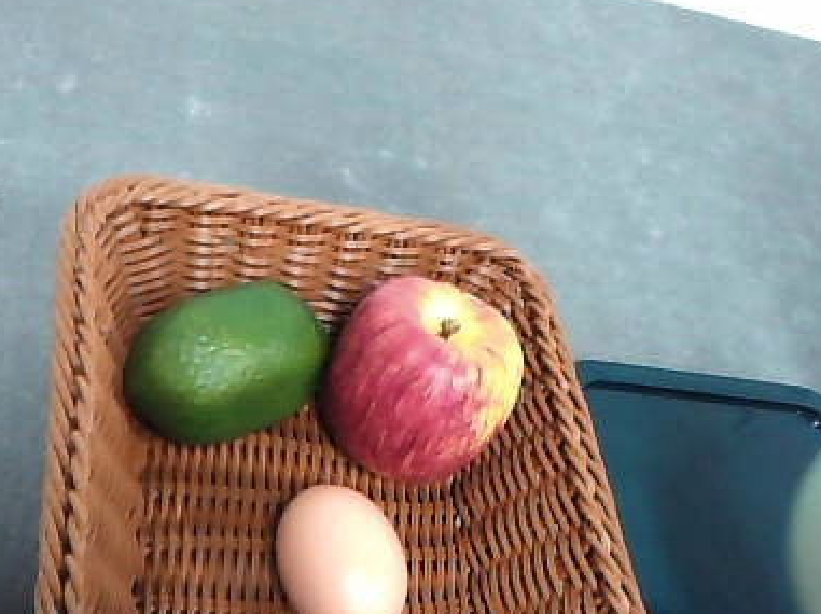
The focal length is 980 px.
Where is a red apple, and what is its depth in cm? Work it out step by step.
Location: (423, 382)
Edge pixels: (377, 470), (465, 294)
Span in the image = sqrt((465 - 377)^2 + (470 - 294)^2) = 197 px
Real span ≈ 7.3 cm
Distance = focal length * real span / span in the image = 980 * 7.3 / 197 = 36.3 cm
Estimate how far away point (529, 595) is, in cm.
35.6
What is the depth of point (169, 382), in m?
0.338
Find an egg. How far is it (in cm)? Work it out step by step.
Location: (341, 561)
Edge pixels: (279, 565), (406, 565)
Span in the image = 406 - 279 = 127 px
Real span ≈ 4.4 cm
Distance = focal length * real span / span in the image = 980 * 4.4 / 127 = 34.0 cm
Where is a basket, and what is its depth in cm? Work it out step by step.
Location: (160, 587)
Edge pixels: (39, 562), (636, 589)
Span in the image = sqrt((636 - 39)^2 + (589 - 562)^2) = 598 px
Real span ≈ 19.6 cm
Distance = focal length * real span / span in the image = 980 * 19.6 / 598 = 32.1 cm
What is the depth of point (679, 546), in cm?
42.8
